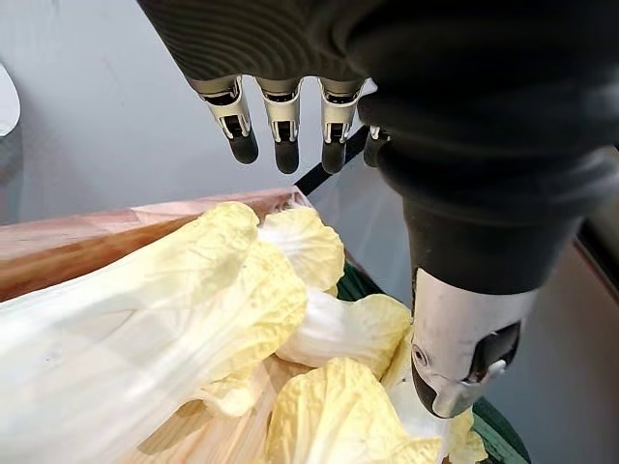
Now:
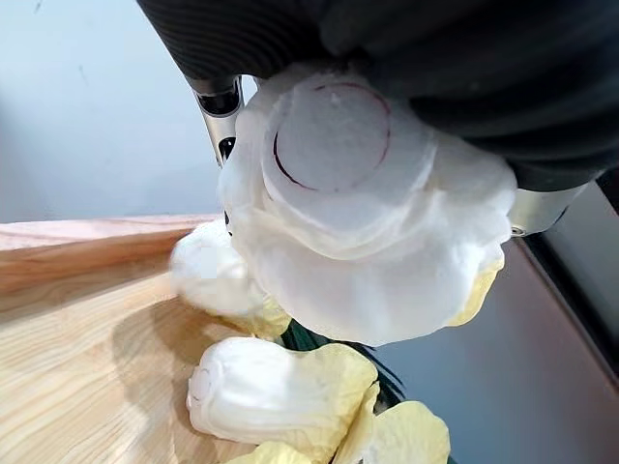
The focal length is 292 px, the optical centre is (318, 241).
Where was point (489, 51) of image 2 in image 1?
on the gripper
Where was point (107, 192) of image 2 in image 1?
[146, 169]
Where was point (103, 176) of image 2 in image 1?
[140, 154]
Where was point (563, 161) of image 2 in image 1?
on the gripper
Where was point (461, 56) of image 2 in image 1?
on the gripper
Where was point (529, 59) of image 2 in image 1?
on the gripper
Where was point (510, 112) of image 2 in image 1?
on the gripper
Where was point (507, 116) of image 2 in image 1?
on the gripper
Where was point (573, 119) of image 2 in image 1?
on the gripper
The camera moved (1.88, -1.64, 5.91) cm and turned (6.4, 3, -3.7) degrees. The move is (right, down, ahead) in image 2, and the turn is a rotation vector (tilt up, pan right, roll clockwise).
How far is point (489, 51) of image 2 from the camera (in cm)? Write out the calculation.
In image 1: it moves with the camera, so can't triangulate
Depth by eye ≈ 4.4 cm
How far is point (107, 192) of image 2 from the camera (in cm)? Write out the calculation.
In image 1: (146, 169)
Lens distortion: small
Corrected for the turn = (146, 169) rotated by (-6.4, -3, 3.7) degrees = (133, 190)
Disparity in x = 133 - 107 = 26 px
Pixels from centre = 133 - 318 = -185 px
Depth = (focal length * move right - pixels from centre * move ahead) / disparity = (292 * 1.88 - (-185) * 5.91) / 26 = (548.96 - (-1093.35)) / 26 = 1642.31 / 26 = 63.2 cm
